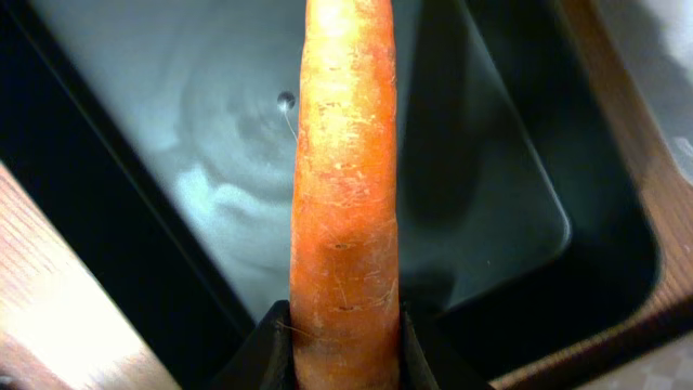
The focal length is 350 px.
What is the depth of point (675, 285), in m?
0.16
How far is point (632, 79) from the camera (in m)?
0.14
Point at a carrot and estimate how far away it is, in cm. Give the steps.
Location: (344, 282)
Edge pixels: (293, 194), (394, 194)
Size in the image = 394 − 293 = 101 px
True size ≈ 2.3 cm
Depth = focal length × true size / size in the image = 350 × 2.3 / 101 = 8.0 cm
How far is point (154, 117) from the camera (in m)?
0.16
